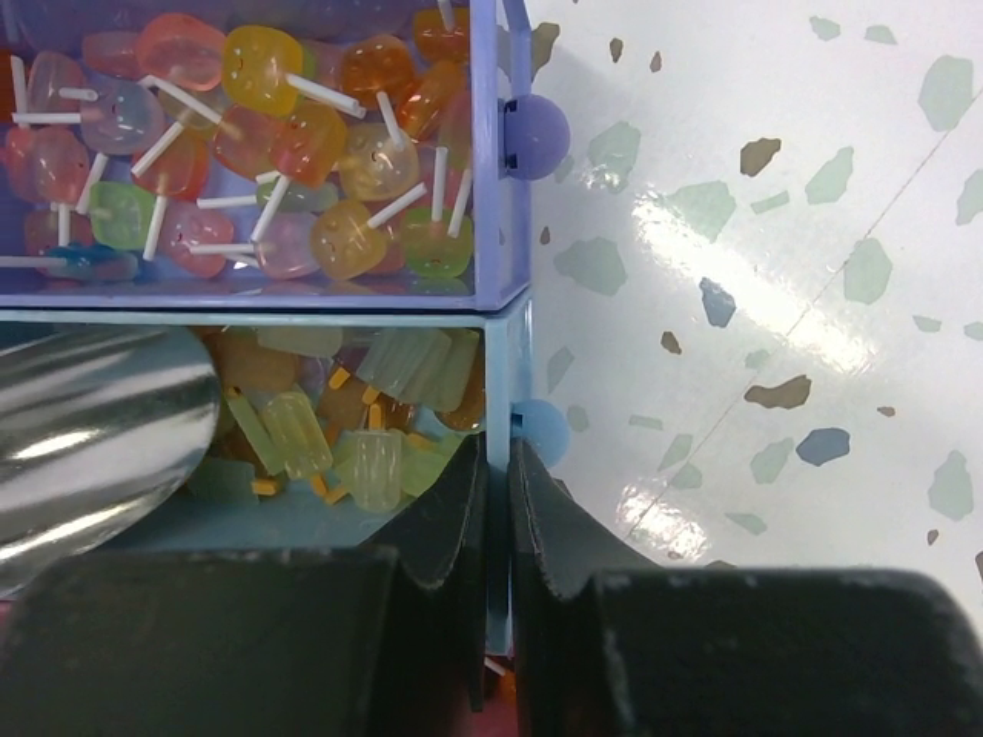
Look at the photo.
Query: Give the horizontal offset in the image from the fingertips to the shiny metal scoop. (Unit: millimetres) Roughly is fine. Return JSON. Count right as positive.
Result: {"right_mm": -98}
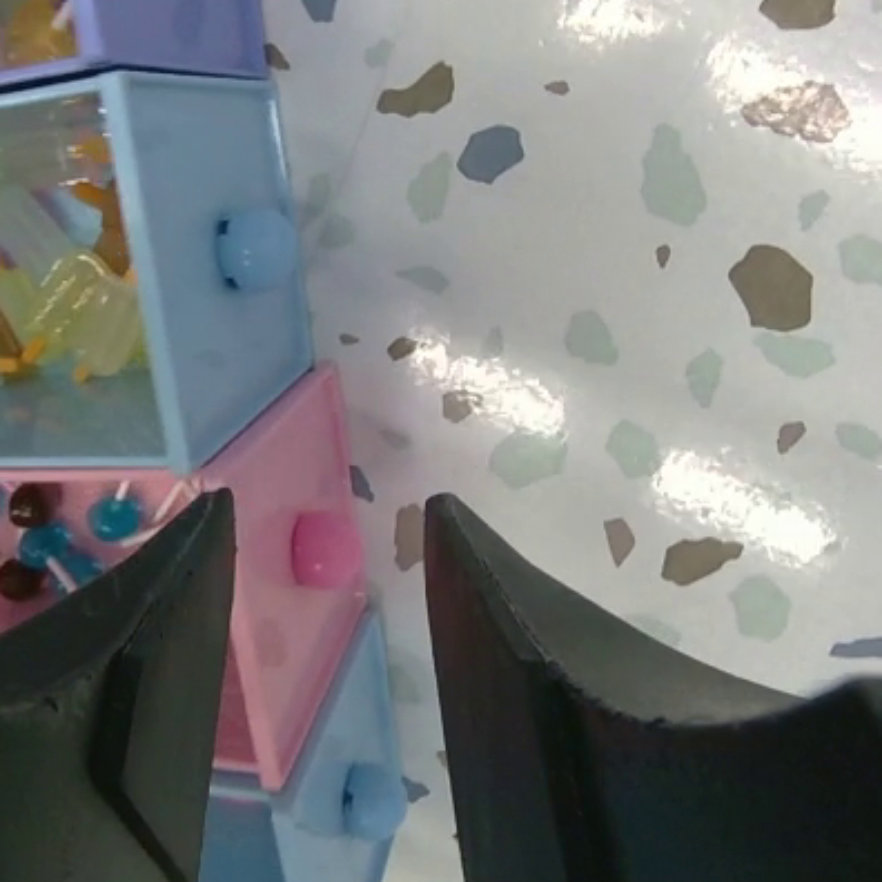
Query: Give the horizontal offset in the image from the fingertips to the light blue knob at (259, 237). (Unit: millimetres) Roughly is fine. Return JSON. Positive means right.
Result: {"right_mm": -15}
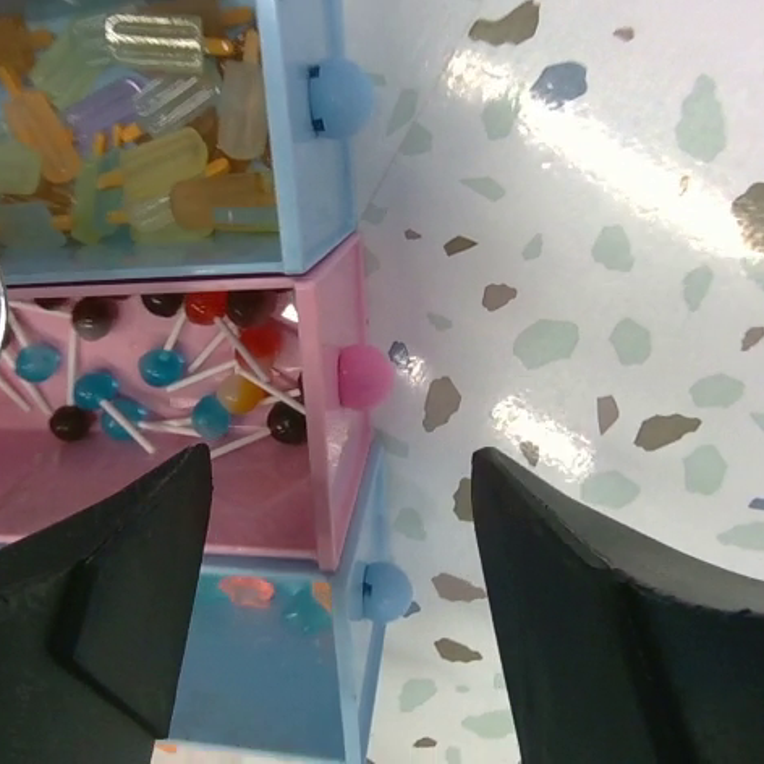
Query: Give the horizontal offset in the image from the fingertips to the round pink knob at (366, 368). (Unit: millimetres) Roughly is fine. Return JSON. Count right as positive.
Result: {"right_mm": 8}
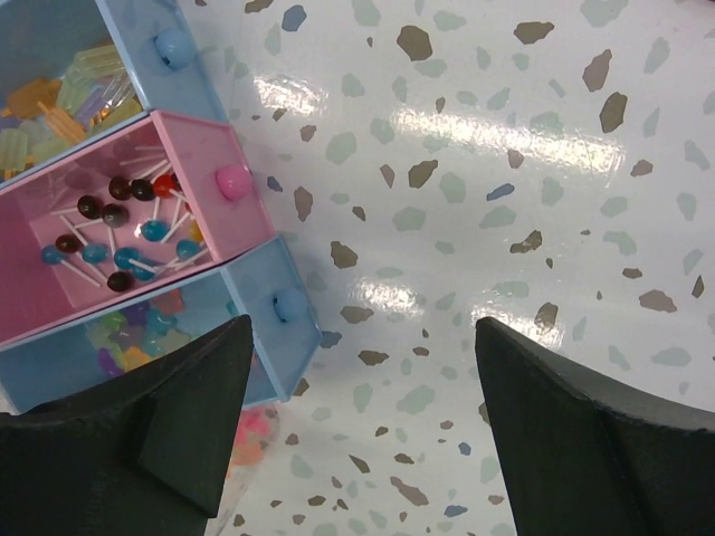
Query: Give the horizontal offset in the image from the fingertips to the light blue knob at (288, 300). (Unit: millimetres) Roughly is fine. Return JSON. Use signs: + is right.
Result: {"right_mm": -41}
